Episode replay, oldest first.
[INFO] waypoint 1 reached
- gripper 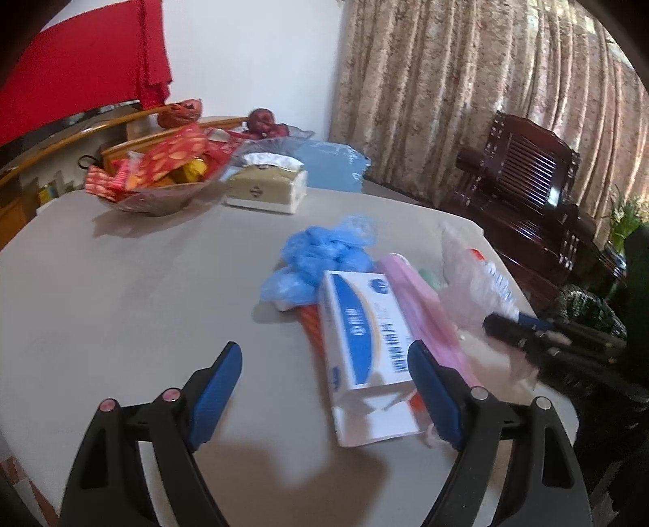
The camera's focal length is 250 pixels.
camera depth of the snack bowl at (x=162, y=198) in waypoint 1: 291 millimeters
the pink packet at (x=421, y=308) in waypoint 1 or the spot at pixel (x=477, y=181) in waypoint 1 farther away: the spot at pixel (x=477, y=181) in waypoint 1
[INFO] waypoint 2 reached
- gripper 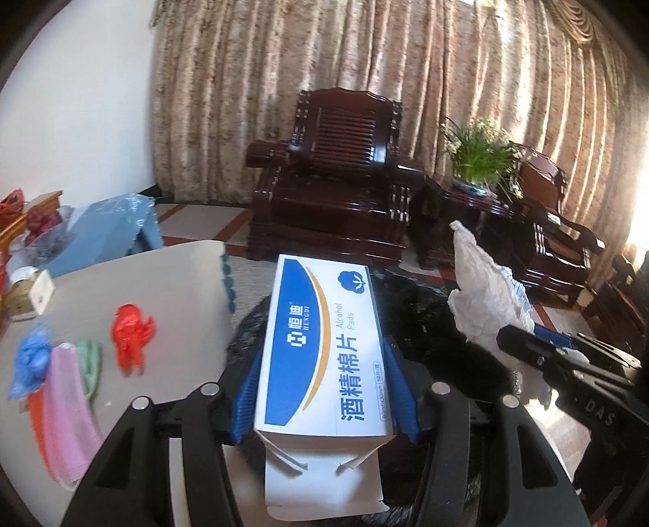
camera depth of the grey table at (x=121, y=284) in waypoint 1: 221 millimeters
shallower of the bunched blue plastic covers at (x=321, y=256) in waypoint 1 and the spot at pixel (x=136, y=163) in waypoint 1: the bunched blue plastic covers at (x=321, y=256) in waypoint 1
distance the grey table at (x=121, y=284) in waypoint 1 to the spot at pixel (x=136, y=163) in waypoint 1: 232 millimeters
